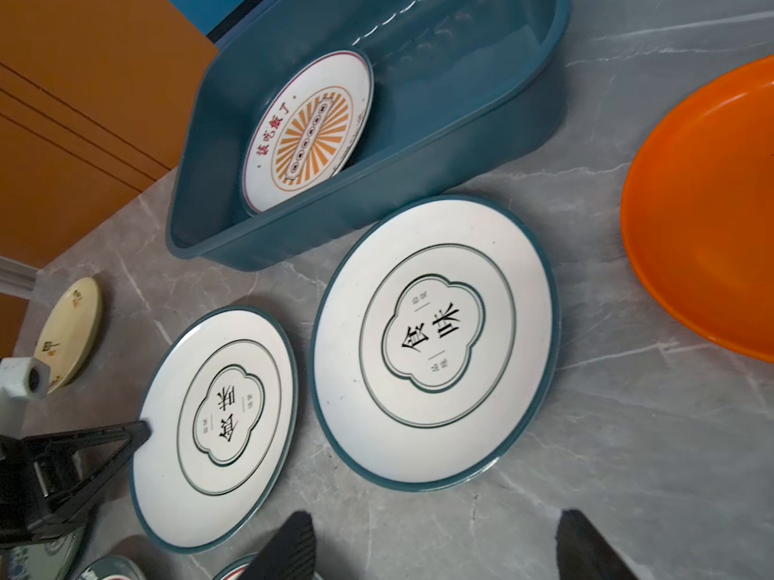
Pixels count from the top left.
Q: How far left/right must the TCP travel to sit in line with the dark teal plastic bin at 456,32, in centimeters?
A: 2.4 centimeters right
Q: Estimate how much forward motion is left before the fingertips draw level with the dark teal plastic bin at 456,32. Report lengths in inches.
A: 13.5 inches
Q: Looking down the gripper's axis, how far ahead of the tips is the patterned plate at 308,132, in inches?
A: 14.2 inches
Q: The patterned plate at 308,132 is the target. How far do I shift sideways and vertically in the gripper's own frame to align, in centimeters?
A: 11.9 centimeters left and 5.5 centimeters up
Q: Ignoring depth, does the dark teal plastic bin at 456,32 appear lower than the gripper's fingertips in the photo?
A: no
